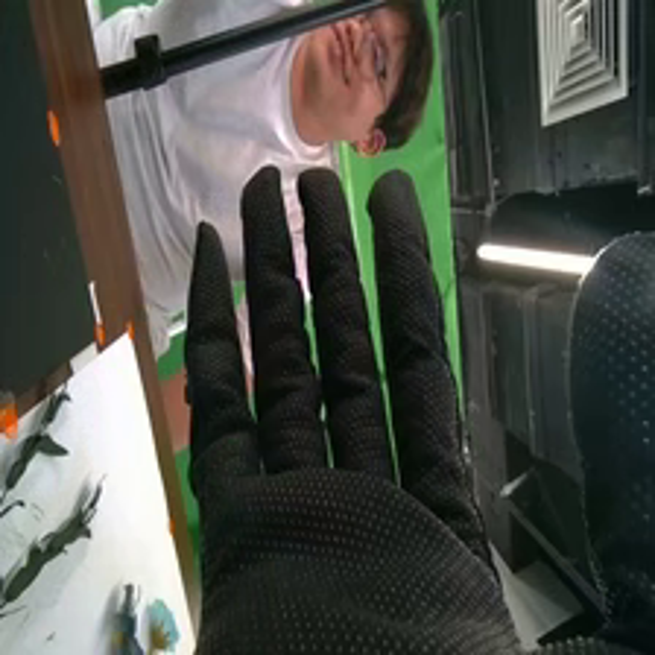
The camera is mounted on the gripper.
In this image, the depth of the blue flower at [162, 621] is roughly 0.341 m.
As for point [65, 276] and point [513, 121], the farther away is point [513, 121].
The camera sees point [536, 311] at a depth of 2.048 m.
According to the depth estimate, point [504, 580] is 3.033 m from the camera.
